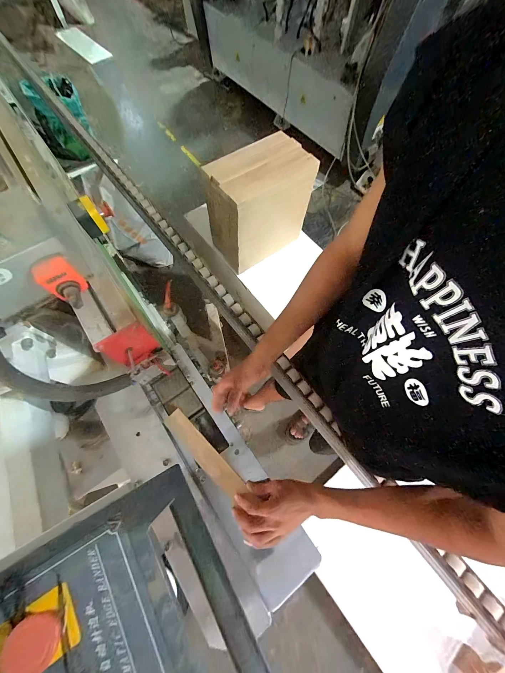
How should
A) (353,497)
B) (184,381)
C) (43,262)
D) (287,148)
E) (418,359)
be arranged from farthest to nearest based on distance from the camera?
(287,148)
(184,381)
(353,497)
(43,262)
(418,359)

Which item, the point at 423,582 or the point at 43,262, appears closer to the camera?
the point at 43,262

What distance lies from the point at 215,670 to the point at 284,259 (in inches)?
40.15

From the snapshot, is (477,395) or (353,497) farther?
(353,497)

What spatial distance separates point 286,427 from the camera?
145.4cm

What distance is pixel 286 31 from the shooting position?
1467 millimetres

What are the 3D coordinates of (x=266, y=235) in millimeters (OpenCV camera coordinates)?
(49, -349, 872)

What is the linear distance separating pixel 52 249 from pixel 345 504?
2.152ft

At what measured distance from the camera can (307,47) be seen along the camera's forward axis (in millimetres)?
1452

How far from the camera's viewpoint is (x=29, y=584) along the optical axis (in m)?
0.237

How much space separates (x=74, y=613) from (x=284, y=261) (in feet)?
3.343

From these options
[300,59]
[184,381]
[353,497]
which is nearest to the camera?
[353,497]

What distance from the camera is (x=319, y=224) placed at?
1924 mm

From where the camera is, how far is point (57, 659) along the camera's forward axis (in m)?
0.217

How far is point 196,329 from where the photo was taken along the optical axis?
0.911 meters

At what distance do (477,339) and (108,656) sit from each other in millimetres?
435

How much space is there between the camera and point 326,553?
1.373 metres

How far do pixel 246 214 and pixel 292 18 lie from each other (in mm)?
1555

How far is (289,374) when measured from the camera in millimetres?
662

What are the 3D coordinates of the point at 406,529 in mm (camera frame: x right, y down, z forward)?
(246, 310, 403)

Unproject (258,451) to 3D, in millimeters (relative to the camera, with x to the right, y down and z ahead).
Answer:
(32, 634, 1383)

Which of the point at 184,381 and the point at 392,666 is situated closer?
the point at 184,381

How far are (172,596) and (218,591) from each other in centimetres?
4.8
